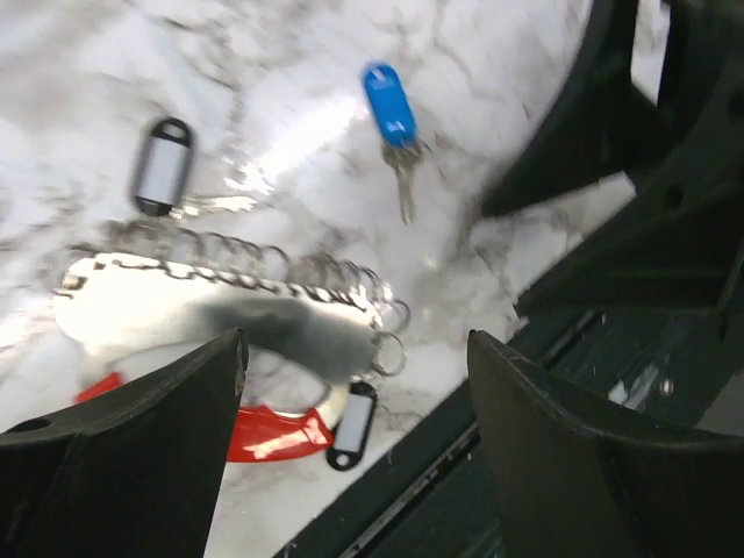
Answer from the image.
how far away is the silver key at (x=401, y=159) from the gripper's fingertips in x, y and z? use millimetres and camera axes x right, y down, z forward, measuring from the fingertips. (22, -90, 112)
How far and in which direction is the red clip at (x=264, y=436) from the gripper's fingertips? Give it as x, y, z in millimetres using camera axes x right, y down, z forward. (-48, 56, 74)
